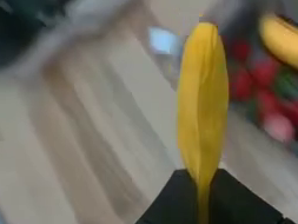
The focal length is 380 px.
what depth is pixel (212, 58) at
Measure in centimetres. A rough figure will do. Pixel (212, 58) sits about 10 centimetres away.
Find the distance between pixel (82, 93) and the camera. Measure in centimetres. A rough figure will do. 49 centimetres from the camera.
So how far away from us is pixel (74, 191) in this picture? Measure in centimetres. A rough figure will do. Maybe 45 centimetres.
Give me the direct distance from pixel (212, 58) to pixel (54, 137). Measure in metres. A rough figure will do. I'd say 0.41 metres.
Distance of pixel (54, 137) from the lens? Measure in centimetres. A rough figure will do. I'd say 48 centimetres.
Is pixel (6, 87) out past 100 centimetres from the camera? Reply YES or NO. NO
